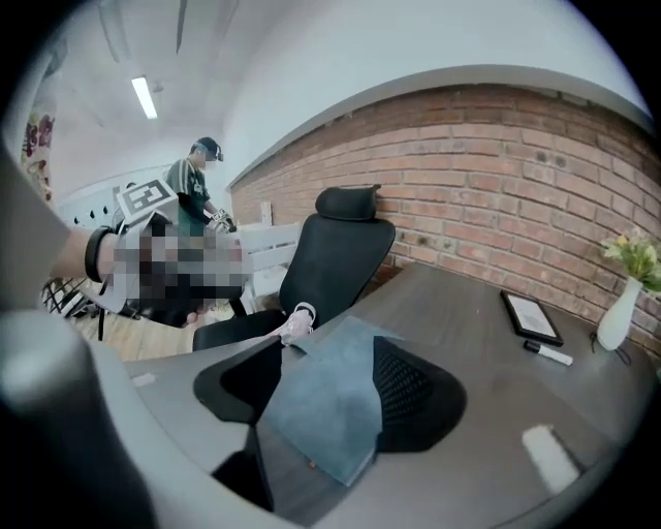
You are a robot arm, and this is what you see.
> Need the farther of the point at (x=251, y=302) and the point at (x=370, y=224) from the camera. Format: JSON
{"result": "point at (x=251, y=302)"}
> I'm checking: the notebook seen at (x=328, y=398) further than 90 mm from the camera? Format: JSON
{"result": true}
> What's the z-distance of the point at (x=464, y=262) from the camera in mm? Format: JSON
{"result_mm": 461}
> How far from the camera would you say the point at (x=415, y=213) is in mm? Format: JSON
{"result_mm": 558}
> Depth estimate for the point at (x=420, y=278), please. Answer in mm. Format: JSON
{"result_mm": 465}
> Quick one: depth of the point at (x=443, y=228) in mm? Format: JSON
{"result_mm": 493}
